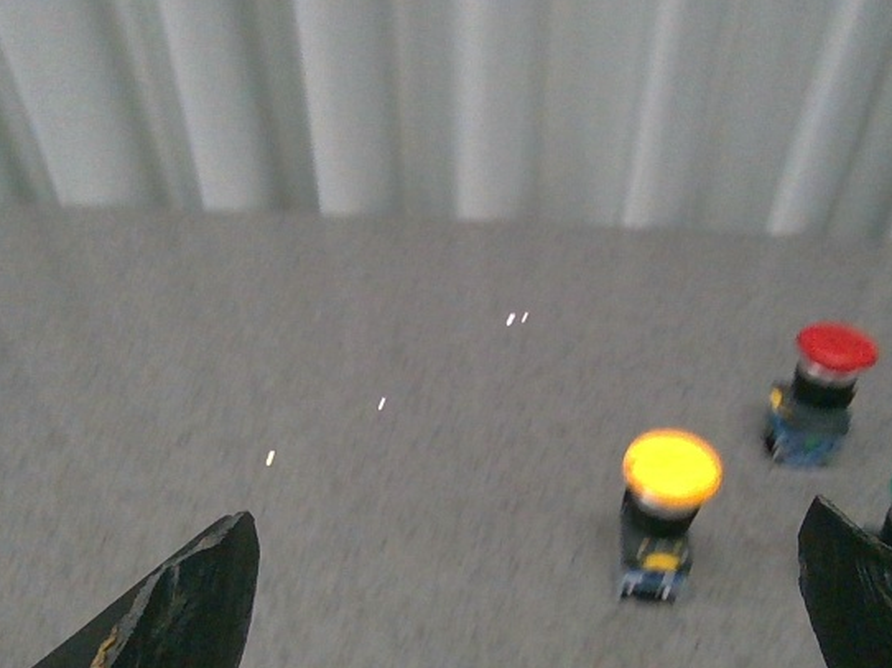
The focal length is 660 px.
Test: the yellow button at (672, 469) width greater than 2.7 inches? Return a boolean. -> false
